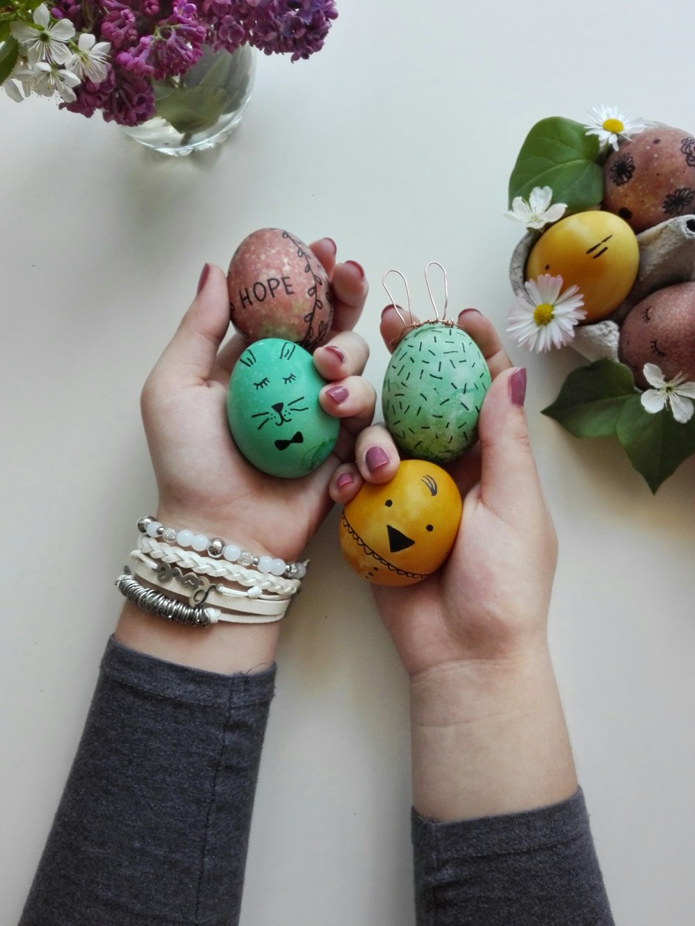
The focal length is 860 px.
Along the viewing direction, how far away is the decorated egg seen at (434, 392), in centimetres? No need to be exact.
34
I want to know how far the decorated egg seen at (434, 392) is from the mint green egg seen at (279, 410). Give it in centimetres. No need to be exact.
6
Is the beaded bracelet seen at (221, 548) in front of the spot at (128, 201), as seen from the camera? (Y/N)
Y
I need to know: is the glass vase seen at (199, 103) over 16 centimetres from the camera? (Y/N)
Y
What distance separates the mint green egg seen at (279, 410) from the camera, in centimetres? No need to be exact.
34
